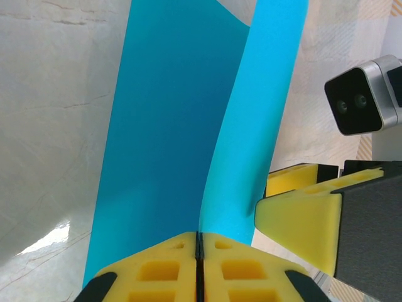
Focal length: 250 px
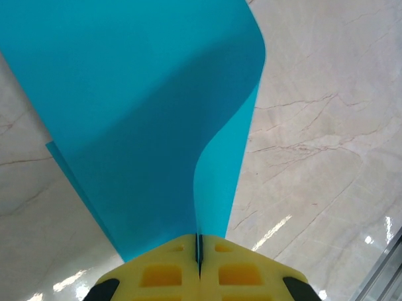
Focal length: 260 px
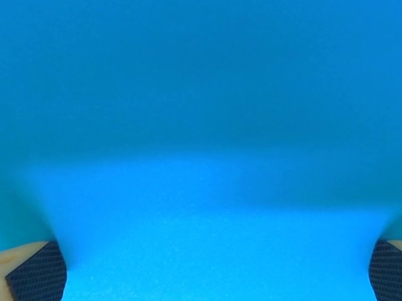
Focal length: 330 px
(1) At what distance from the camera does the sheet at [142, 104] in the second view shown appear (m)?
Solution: That's 0.105 m.
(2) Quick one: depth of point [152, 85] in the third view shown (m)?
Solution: Roughly 0.067 m from the viewpoint.
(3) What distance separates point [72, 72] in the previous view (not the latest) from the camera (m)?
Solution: It's 0.090 m away.
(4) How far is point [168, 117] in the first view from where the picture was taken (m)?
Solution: Its depth is about 0.122 m.
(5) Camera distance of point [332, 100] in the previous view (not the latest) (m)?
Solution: Maybe 0.177 m.
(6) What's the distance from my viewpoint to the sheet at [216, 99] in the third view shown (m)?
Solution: It's roughly 0.068 m from the lens.
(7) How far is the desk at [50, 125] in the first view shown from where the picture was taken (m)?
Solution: Depth: 0.084 m.
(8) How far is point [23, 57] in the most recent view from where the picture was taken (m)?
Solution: Estimated at 0.066 m.
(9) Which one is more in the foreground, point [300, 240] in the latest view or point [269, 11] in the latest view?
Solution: Point [269, 11] in the latest view sits closer.
